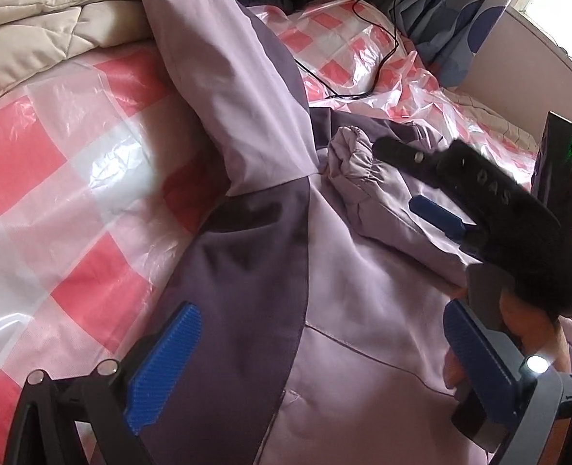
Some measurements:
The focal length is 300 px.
- more distant of the spot at (92, 77) / the spot at (356, 53): the spot at (356, 53)
- more distant of the spot at (279, 228) / the spot at (67, 266): the spot at (279, 228)
- more distant of the spot at (440, 85) / the spot at (177, 401): the spot at (440, 85)
